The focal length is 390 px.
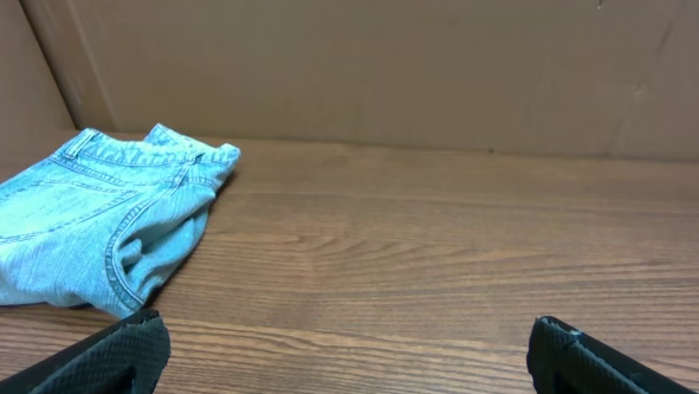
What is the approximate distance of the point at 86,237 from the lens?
29.5cm

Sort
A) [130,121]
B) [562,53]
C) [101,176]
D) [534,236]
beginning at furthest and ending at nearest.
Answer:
[130,121] → [562,53] → [101,176] → [534,236]

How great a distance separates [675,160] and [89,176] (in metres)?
0.83

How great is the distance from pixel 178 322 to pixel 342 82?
0.40 metres

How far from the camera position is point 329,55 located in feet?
1.78

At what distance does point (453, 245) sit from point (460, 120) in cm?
25.8

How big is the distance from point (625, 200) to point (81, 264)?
1.942 ft

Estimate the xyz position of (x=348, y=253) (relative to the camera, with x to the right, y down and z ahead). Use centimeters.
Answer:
(-0.1, 5.7, 38.5)

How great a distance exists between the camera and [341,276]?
14.06 inches

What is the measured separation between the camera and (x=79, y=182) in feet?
1.42

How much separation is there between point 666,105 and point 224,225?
629 millimetres

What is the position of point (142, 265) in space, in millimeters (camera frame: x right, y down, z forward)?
(-167, 56, 309)

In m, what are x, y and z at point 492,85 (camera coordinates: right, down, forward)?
(0.206, -0.160, 0.549)

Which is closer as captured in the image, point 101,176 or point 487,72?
point 101,176

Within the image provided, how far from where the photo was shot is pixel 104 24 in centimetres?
55.1

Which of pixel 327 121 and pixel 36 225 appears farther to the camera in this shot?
pixel 327 121

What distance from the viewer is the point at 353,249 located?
1.282 ft

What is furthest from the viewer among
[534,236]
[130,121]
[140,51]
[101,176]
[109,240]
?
[130,121]

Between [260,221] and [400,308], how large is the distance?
188 mm

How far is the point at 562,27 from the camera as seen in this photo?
49.5 centimetres

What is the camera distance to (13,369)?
268 mm

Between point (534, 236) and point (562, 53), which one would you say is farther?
point (562, 53)

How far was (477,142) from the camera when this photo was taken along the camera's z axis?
1.986 ft
